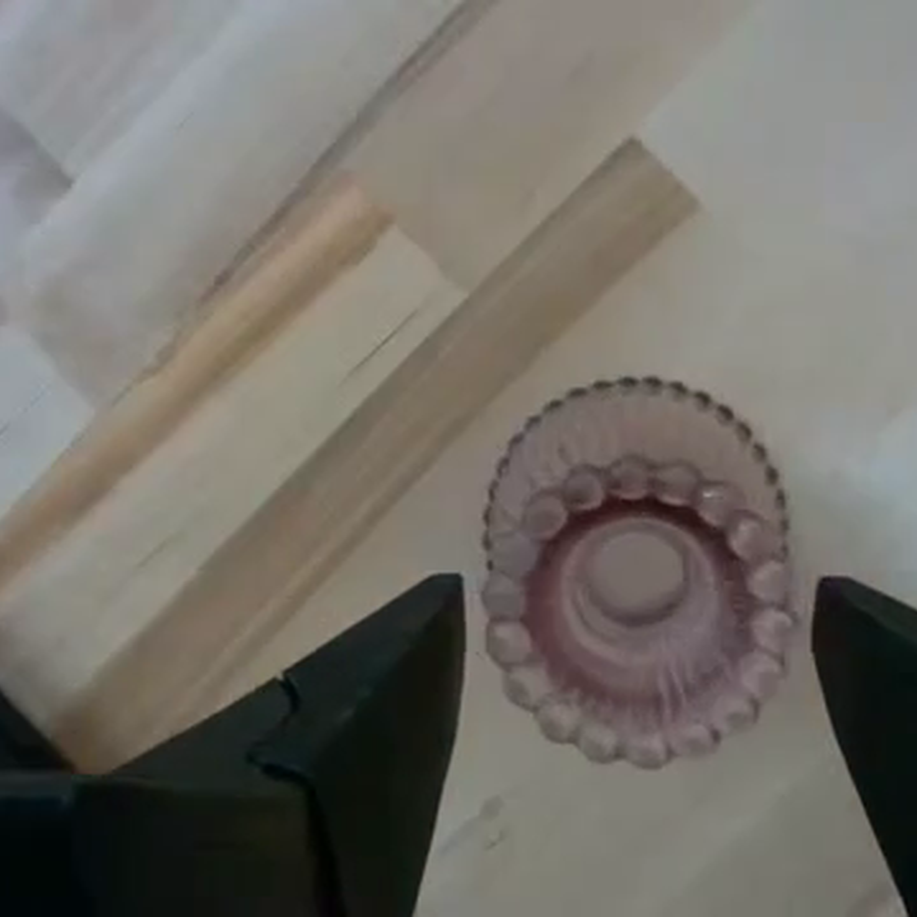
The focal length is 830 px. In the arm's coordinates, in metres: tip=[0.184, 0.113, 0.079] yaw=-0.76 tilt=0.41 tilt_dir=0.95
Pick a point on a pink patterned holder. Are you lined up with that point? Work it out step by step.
Pink patterned holder: at (666, 683)
Where the gripper would land: (634, 570)
Error right in the image ≈ 0.003 m
Error up in the image ≈ -0.014 m
Image right, in the arm's axes = (cos(yaw), sin(yaw)) = (cos(-0.76), sin(-0.76)) = (0.725, -0.689)
Image up, in the arm's axes = (-sin(yaw), cos(yaw)) = (0.689, 0.725)
Move = error right × image right + error up × image up = 0.003 × (0.725, -0.689) + (-0.014) × (0.689, 0.725) = (-0.007, -0.012) m
New position = tip + move = (0.184, 0.113) + (-0.007, -0.012) = (0.177, 0.101) m
Length of the move = √((-0.007)² + (-0.012)²) = 0.014 m
Lined up (within 0.02 m)? 0.014 < 0.02, so yes
